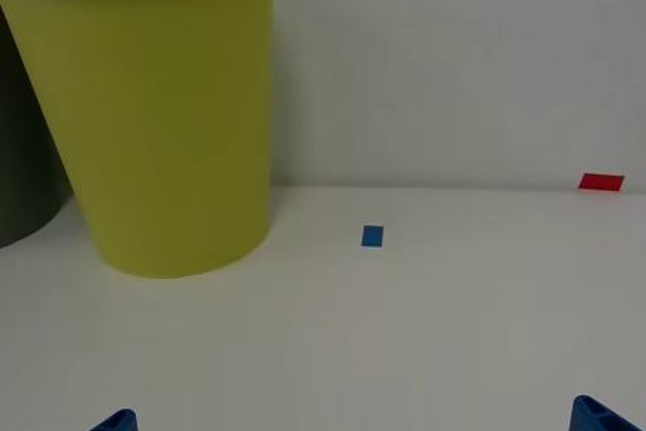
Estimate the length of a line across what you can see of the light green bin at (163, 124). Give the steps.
Physical span ~ 17.0 cm
Edge pixels: (45, 115), (270, 115)
Span in pixels = 270 - 45 = 225 px
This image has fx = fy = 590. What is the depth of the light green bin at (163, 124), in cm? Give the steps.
Distance = focal length * physical span / span in pixels = 590 * 17.0 / 225 = 44.6 cm
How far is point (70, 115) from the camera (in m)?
0.415
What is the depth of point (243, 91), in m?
0.446
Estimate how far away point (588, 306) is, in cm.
46.6
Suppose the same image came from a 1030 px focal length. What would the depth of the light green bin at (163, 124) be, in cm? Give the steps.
Distance = focal length * physical span / span in pixels = 1030 * 17.0 / 225 = 77.8 cm
